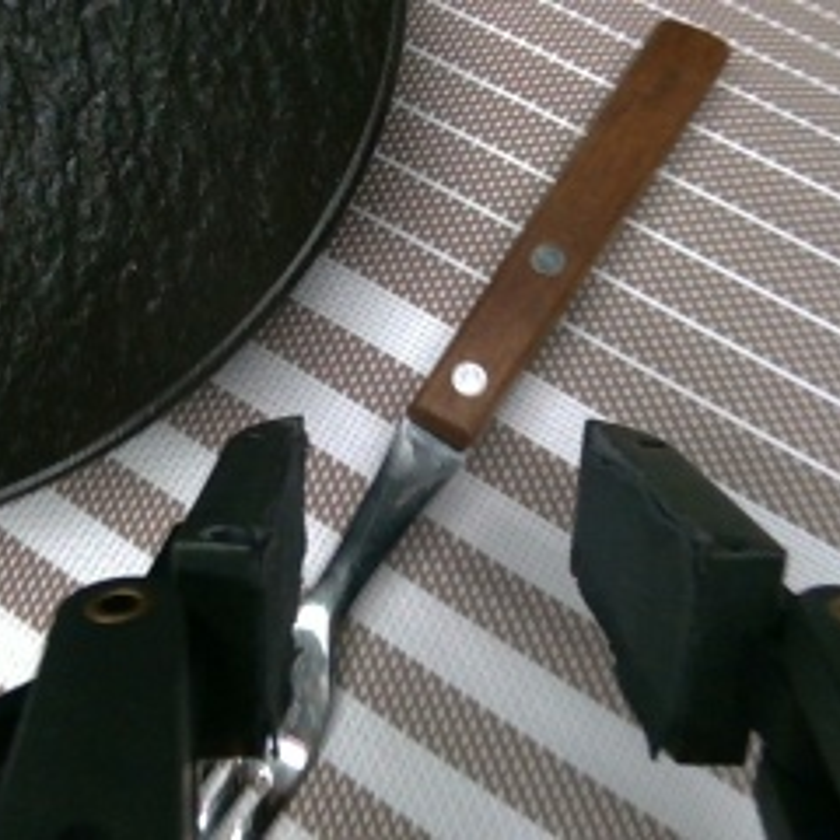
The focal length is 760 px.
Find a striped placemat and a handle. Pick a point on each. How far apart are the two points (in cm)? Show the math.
Striped placemat: pixel (838, 323), depth ~ 14.7 cm
Handle: pixel (663, 85), depth ~ 15.2 cm
Difference in the image plane ~ 5.8 cm
Depth difference = 15.2 - 14.7 = 0.5 cm
Total distance = sqrt(difference in the image plane**2 + depth difference**2) = sqrt(5.8**2 + 0.5**2) = 5.8 cm
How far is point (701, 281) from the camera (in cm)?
15.1
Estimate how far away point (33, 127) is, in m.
0.162
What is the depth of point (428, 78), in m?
0.168
